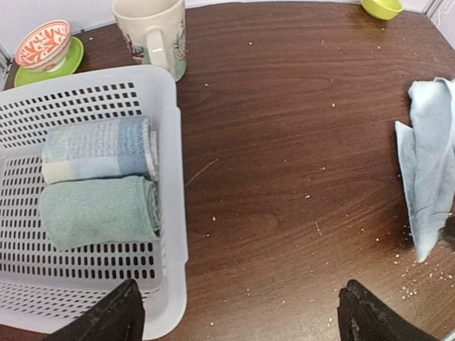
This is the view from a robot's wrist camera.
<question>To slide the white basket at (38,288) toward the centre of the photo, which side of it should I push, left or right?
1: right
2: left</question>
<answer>2</answer>
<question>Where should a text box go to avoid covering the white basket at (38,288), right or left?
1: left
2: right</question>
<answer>2</answer>
